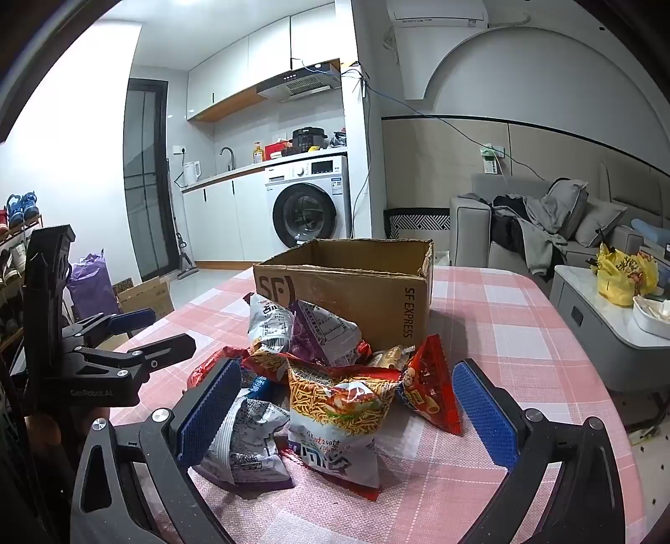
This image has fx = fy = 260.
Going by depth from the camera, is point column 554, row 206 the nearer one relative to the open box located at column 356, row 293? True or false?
false
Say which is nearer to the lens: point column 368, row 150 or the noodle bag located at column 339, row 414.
the noodle bag located at column 339, row 414
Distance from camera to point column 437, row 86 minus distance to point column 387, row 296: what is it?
54.9in
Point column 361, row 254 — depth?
15.6in
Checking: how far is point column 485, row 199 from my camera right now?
68.2in
